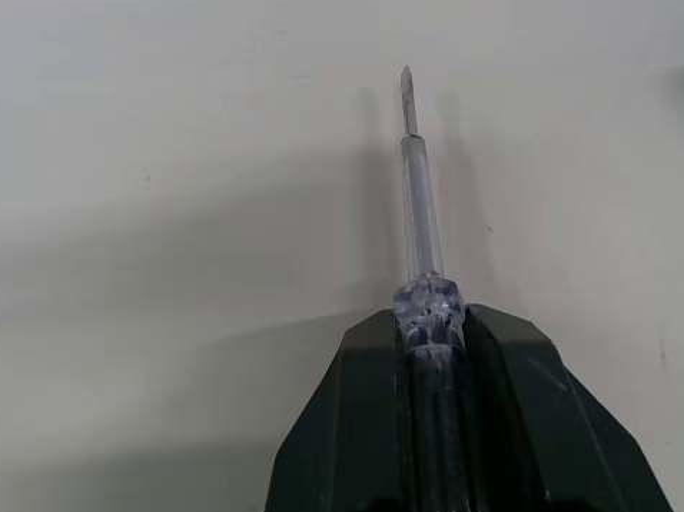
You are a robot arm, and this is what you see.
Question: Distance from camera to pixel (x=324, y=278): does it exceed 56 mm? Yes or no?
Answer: yes

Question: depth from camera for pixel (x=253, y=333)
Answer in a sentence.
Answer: Pixel (x=253, y=333) appears at a camera distance of 113 mm.

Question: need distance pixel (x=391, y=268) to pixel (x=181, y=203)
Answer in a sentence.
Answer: The actual distance between pixel (x=391, y=268) and pixel (x=181, y=203) is close to 51 mm.

